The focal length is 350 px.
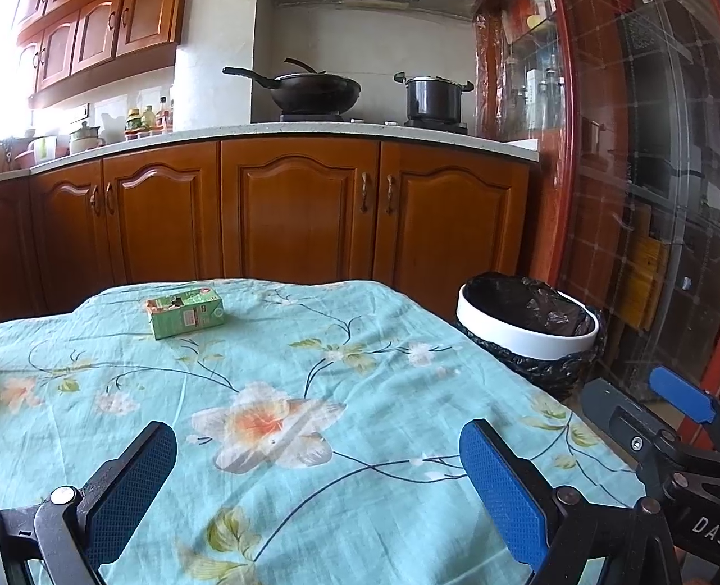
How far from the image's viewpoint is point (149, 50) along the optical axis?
39.06 inches

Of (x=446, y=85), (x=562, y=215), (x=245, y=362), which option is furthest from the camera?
(x=446, y=85)

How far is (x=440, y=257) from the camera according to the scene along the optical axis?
100.8 centimetres

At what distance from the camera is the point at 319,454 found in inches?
8.01

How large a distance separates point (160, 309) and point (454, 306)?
2.920 feet

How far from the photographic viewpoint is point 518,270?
106.4cm

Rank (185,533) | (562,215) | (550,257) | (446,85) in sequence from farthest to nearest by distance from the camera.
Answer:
(446,85), (550,257), (562,215), (185,533)

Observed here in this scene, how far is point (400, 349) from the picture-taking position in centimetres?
34.7

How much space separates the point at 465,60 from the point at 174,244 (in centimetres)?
144.7

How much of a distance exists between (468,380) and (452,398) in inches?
1.50

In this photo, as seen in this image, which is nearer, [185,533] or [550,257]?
[185,533]

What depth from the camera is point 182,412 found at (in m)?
0.228

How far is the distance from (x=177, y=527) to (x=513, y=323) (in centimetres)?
51.4

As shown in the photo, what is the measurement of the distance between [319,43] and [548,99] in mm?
985

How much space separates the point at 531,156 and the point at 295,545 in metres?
1.045

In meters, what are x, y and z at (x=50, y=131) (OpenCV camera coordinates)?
(-1.757, -1.035, 1.262)

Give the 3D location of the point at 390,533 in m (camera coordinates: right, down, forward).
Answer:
(0.020, 0.126, 0.151)

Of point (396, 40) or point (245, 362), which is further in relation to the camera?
point (396, 40)

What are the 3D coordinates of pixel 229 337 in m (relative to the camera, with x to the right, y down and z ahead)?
(-0.137, 0.046, 0.345)

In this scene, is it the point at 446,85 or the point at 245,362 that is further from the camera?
the point at 446,85

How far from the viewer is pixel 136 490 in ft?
0.209

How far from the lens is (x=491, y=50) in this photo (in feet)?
3.858

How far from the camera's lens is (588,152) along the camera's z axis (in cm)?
70.6
